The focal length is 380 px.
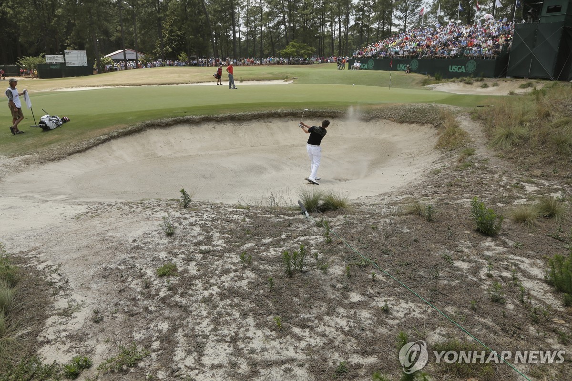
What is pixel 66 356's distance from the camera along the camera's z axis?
420 centimetres

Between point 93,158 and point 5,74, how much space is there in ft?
191

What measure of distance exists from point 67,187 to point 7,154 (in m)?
3.86

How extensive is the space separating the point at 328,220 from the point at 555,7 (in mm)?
33104

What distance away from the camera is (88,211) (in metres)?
8.22

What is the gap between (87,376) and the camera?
3971mm

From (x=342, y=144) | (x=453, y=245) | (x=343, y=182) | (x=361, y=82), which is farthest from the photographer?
(x=361, y=82)

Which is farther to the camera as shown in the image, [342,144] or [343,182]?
[342,144]

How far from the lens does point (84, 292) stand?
16.9 ft

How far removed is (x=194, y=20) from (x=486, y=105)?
71039mm

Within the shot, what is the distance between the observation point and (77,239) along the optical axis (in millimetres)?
6551

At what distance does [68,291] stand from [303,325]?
323 cm

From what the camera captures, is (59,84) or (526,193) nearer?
(526,193)

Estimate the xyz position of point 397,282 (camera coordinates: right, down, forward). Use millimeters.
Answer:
(1569, 1288, 5363)

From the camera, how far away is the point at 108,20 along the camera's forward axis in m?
78.6

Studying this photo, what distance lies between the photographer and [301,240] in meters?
6.57

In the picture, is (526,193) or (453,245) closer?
(453,245)

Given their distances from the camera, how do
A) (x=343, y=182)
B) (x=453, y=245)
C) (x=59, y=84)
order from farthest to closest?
(x=59, y=84) → (x=343, y=182) → (x=453, y=245)

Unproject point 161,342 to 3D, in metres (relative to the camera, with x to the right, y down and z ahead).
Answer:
(-1.42, 1.74, 4.37)

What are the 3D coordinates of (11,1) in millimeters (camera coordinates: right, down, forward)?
(-46401, -31994, 64500)

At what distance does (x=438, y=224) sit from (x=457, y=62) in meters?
34.0

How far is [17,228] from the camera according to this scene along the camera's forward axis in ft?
24.4

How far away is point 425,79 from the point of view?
35594mm
